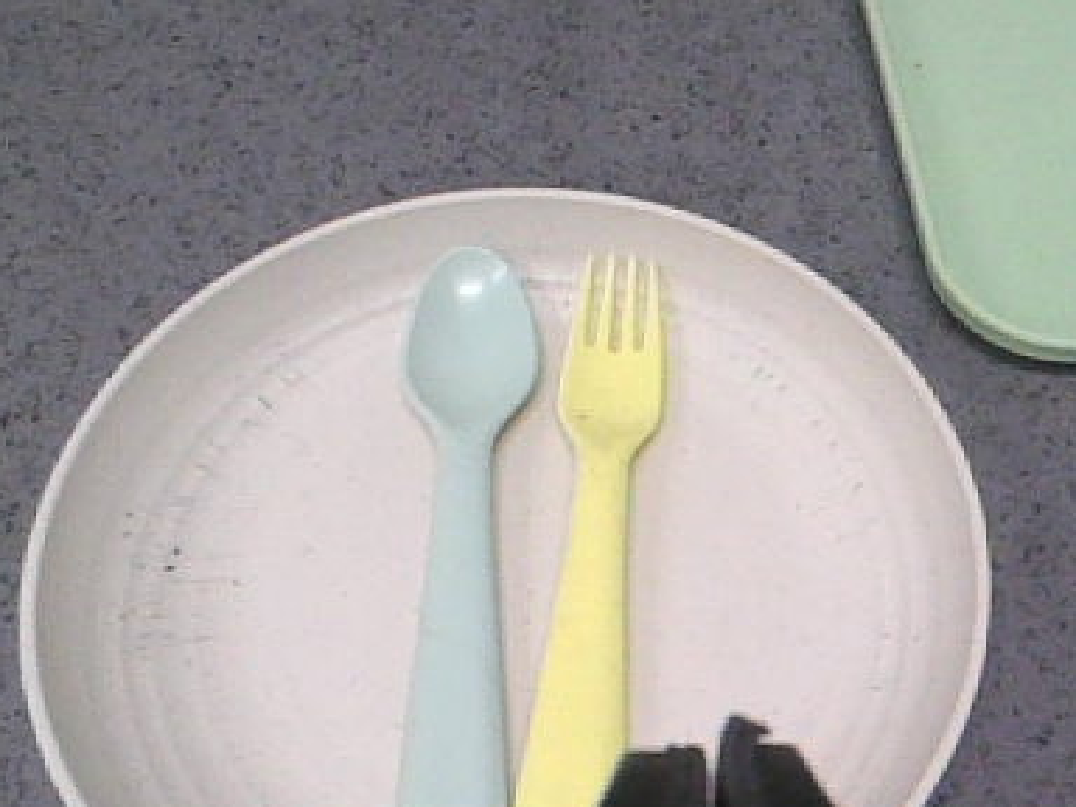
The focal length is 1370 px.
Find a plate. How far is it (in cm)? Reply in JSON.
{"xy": [231, 525], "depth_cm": 31.6}
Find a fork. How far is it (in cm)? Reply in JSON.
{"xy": [609, 396], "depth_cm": 33.8}
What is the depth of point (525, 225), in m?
0.348
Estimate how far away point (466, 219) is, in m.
0.344
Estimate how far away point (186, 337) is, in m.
0.317
